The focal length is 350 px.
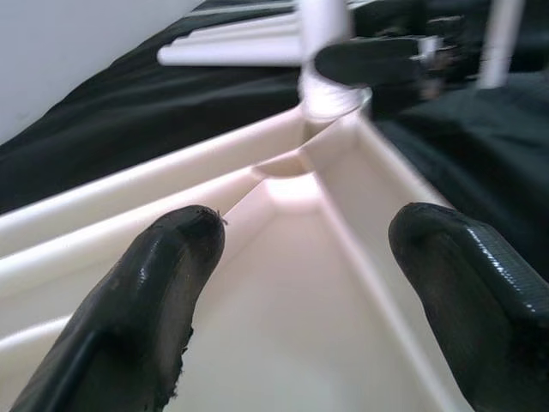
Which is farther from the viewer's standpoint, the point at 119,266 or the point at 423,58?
the point at 423,58

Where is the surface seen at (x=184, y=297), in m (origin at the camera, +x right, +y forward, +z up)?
(-0.020, 0.074, -0.020)

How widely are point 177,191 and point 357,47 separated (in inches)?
6.05

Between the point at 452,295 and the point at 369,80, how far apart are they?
0.542ft

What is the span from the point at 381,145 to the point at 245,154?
0.097 m

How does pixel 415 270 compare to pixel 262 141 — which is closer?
pixel 415 270

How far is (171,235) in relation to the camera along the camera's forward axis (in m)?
0.073

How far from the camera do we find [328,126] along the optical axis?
0.788 feet

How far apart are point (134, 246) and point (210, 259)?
0.027 m

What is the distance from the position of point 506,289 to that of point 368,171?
16.8cm

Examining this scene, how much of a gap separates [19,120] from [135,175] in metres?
0.341

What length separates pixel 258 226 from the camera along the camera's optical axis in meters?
0.212

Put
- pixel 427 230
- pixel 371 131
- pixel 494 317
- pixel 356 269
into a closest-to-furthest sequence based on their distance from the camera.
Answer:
pixel 494 317
pixel 427 230
pixel 356 269
pixel 371 131

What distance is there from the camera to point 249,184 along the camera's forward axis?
231mm

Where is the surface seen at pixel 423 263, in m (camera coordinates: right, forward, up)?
(0.036, 0.084, -0.014)

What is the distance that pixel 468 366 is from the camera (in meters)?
0.067

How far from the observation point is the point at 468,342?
0.066m

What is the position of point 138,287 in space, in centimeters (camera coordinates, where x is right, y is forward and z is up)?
(-2.4, 6.1, -1.4)

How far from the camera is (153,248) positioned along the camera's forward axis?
0.068 meters

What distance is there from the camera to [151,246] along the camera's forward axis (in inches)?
2.70

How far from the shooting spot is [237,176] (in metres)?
0.231

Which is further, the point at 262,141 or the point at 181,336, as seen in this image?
the point at 262,141

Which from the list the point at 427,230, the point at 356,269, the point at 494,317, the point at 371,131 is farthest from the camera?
the point at 371,131
